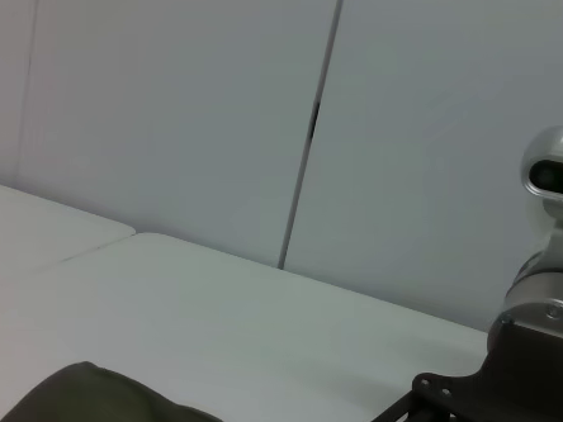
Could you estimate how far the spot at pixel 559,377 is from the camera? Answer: ~0.362 m
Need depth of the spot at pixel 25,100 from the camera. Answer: ~0.971 m
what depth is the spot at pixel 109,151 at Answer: ~0.949 m
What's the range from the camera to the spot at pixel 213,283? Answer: ~0.805 m
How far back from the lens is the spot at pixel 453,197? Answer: ~0.831 m
